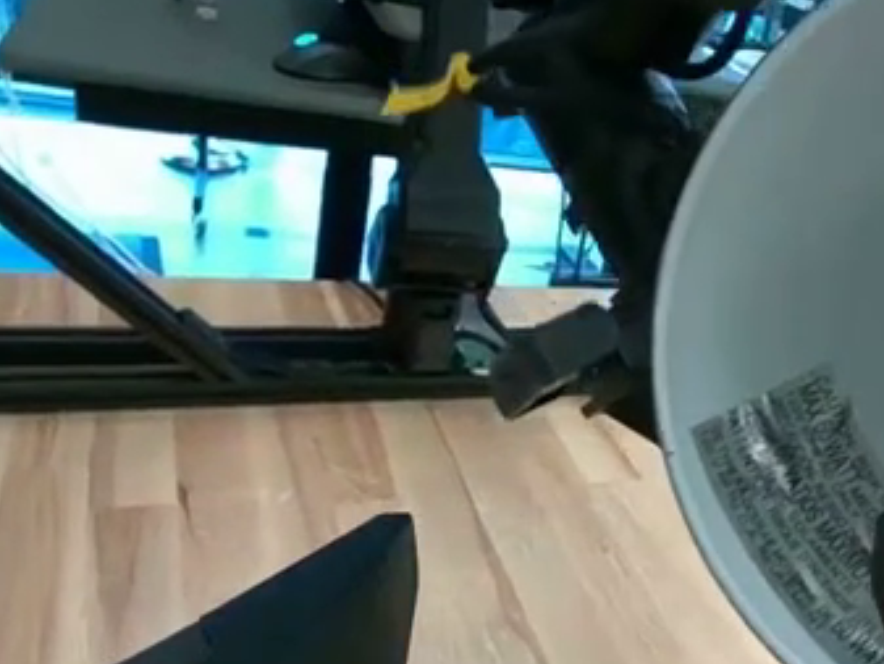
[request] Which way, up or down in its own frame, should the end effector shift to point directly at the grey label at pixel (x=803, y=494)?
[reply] Move the gripper down.
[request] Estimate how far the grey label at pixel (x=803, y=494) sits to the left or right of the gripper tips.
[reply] My estimate is 37 mm to the right.
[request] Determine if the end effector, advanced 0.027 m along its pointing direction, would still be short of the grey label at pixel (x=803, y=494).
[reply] Yes.
